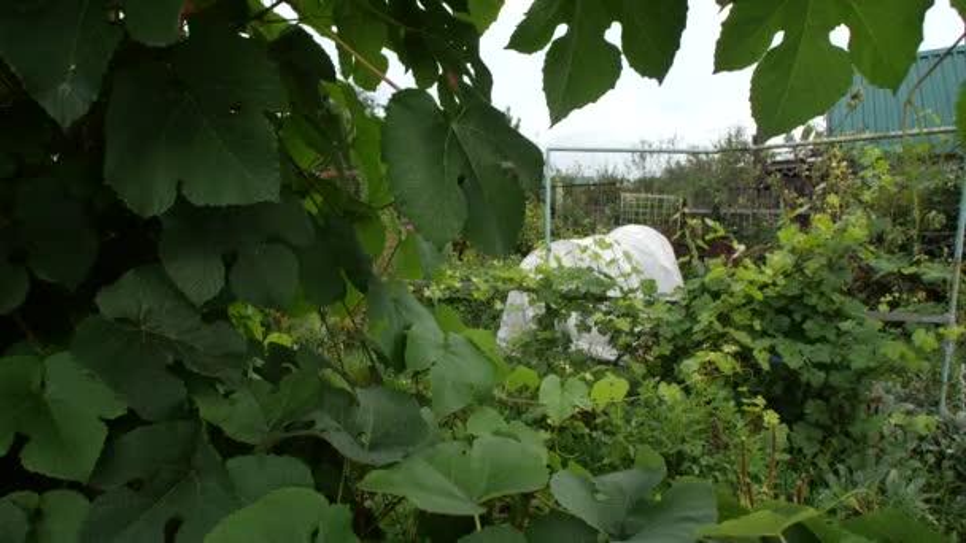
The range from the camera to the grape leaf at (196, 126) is 31.1 in.
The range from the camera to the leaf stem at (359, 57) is 35.1 in.
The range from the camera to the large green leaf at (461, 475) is 29.8 in.
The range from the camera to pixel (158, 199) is 30.9 in.
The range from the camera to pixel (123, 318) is 31.9 in.
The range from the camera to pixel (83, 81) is 30.3 in.
